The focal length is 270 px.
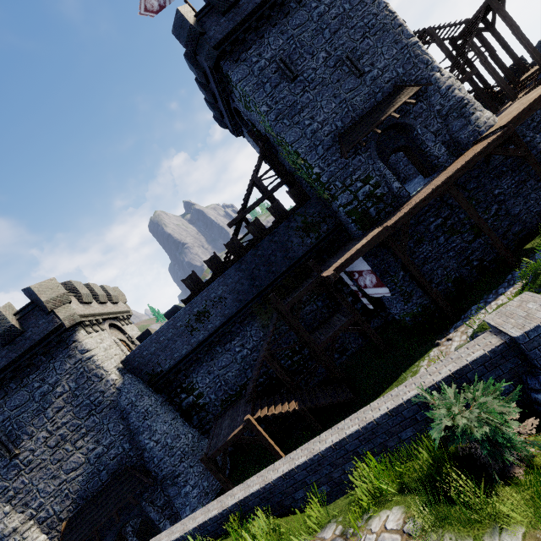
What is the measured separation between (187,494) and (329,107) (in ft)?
80.9

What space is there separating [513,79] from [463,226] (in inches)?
557

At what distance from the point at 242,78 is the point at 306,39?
14.6 feet

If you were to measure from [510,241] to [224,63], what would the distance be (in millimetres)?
19944

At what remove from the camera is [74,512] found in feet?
51.5

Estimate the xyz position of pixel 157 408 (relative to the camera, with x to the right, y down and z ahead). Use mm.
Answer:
(-7144, 8750, 17125)

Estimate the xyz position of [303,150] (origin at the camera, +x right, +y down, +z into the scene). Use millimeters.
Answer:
(2004, -7365, 16656)

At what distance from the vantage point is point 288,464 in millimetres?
6605

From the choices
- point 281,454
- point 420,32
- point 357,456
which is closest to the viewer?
point 357,456

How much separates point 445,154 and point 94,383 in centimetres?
2542

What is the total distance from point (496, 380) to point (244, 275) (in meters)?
14.9

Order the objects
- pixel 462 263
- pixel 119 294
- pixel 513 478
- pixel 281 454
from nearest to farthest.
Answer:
1. pixel 513 478
2. pixel 281 454
3. pixel 462 263
4. pixel 119 294

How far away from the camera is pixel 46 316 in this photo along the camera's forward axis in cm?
1619

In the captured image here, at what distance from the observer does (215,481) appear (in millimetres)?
16438

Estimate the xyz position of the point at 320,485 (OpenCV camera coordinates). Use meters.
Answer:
(1.18, 5.05, 6.36)

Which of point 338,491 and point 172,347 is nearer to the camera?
point 338,491

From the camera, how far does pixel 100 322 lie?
19.6 m

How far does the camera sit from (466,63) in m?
19.9

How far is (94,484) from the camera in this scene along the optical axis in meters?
16.0

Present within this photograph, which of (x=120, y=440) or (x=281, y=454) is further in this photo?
(x=120, y=440)

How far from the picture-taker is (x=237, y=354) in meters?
19.2

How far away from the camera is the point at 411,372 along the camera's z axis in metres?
12.9

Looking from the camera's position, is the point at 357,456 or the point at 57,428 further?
the point at 57,428
